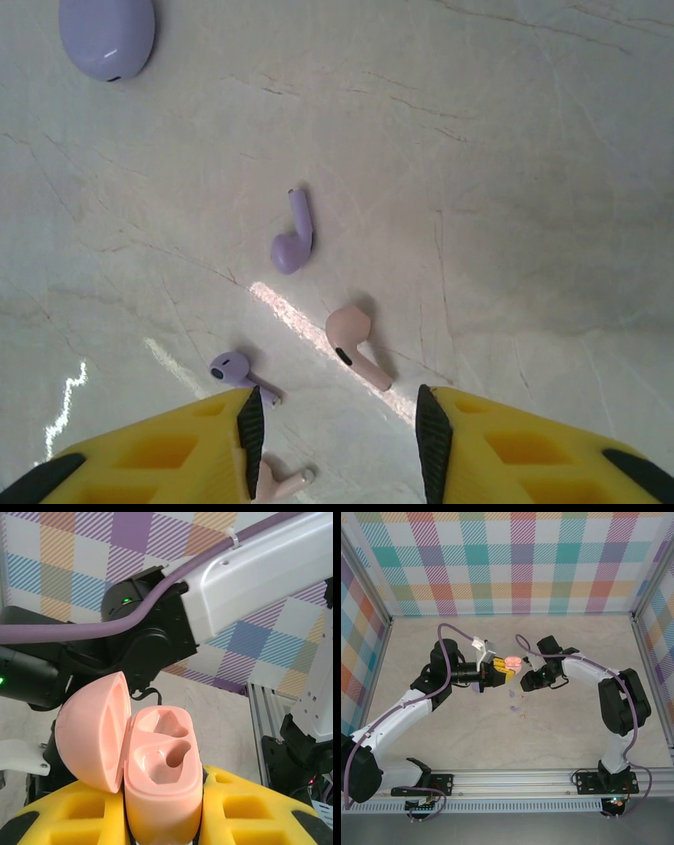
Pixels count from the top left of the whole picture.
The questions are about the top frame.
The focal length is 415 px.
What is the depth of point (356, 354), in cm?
14.4
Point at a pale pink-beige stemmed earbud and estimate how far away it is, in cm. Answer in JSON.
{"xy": [352, 340], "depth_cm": 14.5}
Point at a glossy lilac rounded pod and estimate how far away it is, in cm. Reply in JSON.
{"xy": [105, 35], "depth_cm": 17.3}
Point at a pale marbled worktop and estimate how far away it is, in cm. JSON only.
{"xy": [506, 158], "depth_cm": 12.6}
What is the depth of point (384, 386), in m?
0.149
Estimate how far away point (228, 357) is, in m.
0.174
